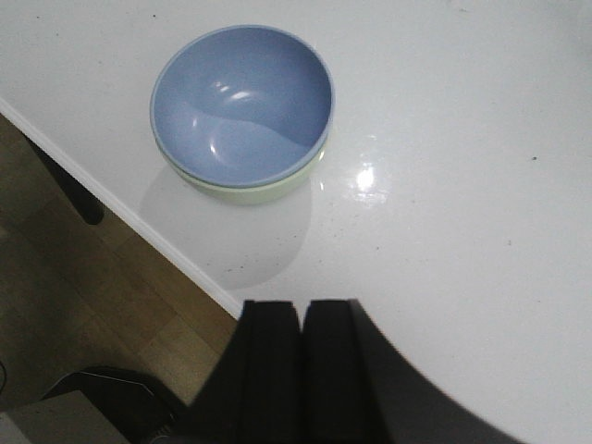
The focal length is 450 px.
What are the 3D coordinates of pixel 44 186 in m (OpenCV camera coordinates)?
(-0.703, -0.071, 1.301)

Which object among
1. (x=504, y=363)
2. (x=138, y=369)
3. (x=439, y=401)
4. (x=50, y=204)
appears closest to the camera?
(x=439, y=401)

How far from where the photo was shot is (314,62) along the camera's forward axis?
0.343 m

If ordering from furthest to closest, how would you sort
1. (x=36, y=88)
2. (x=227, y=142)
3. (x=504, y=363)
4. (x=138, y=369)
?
(x=138, y=369) > (x=36, y=88) > (x=227, y=142) > (x=504, y=363)

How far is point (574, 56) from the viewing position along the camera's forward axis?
0.458 meters

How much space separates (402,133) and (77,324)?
1008 millimetres

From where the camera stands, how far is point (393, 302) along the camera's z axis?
0.337 m

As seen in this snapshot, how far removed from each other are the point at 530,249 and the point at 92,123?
384 mm

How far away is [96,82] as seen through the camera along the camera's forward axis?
433 millimetres

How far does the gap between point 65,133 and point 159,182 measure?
0.102 meters

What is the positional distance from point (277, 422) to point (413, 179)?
1.098 ft

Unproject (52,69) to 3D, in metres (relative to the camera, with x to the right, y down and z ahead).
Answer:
(-0.230, -0.135, 0.440)

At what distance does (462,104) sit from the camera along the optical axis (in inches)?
16.82

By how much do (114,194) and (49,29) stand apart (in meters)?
0.216

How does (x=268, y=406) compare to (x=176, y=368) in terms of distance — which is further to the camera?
(x=176, y=368)

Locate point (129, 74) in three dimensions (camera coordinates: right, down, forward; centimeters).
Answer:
(-15.7, -13.1, 43.9)

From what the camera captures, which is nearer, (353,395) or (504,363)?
(353,395)

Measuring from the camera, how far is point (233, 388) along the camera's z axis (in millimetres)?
82

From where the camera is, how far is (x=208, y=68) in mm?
367

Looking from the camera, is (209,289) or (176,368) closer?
(209,289)

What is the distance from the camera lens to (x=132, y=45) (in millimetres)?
457

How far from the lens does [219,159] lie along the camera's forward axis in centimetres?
37.4

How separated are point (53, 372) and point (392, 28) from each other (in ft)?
3.448
